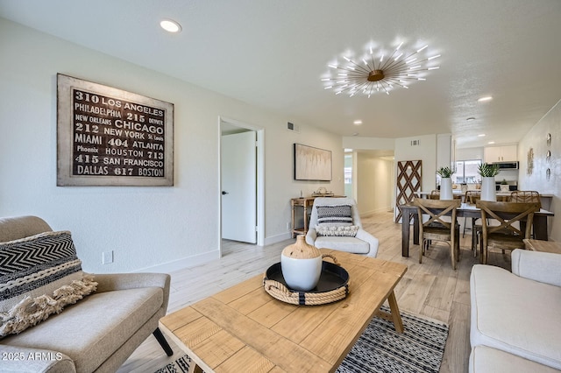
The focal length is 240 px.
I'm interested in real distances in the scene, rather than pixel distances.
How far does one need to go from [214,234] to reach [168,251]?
2.08 ft

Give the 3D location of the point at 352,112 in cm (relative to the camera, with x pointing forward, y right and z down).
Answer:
(414, 127, -130)

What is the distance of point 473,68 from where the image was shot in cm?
253

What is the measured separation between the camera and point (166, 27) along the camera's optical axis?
1907 mm

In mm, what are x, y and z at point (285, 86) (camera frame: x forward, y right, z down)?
(3047, 62, -1299)

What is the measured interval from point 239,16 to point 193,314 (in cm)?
200

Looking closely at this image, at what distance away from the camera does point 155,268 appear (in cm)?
264

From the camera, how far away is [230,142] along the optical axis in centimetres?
428

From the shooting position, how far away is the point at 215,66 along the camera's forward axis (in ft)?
8.36

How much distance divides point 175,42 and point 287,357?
249 cm

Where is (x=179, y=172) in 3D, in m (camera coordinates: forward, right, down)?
(2.85, -1.23, -0.16)

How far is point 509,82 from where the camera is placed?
2.87 m

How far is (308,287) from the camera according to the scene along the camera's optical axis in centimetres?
117

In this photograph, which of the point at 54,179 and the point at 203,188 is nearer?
the point at 54,179

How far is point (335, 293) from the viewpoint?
1113mm

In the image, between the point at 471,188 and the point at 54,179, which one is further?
the point at 471,188

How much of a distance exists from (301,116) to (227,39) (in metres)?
2.43

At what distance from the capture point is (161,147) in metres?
2.64

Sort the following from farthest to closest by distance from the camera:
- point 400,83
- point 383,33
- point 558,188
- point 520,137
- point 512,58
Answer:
point 520,137, point 558,188, point 400,83, point 512,58, point 383,33

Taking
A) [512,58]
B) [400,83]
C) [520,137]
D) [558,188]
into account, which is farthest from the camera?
[520,137]

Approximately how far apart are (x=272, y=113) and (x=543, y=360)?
12.9ft

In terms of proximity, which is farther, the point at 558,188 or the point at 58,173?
the point at 558,188

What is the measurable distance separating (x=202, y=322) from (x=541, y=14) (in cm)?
299
